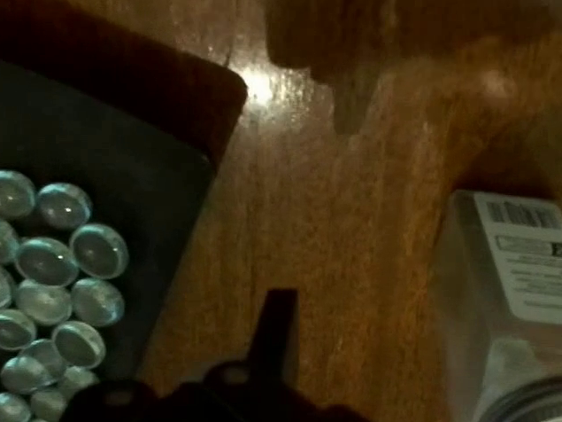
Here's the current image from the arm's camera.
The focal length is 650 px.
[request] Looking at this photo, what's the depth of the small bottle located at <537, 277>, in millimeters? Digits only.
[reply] 163
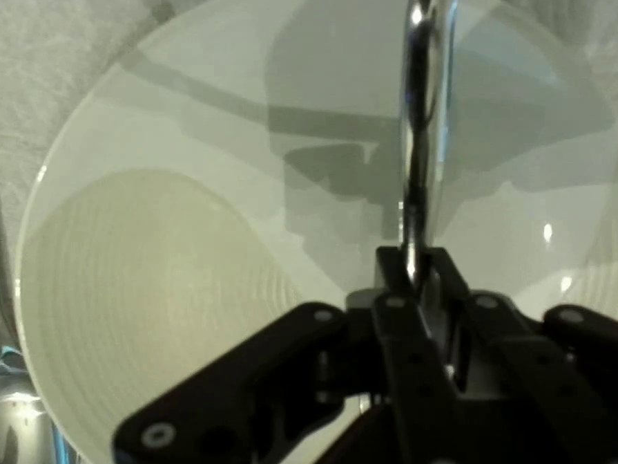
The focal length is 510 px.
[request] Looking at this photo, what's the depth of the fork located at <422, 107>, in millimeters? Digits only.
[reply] 143
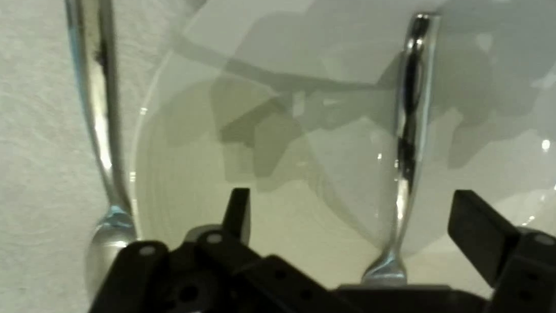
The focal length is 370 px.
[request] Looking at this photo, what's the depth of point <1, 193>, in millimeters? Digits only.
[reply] 184
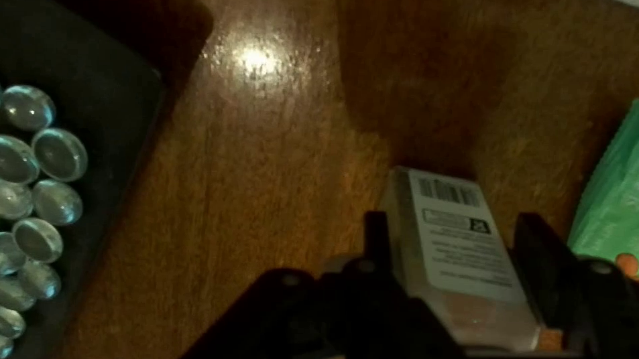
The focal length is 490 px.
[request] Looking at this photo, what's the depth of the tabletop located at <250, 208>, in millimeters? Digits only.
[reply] 218
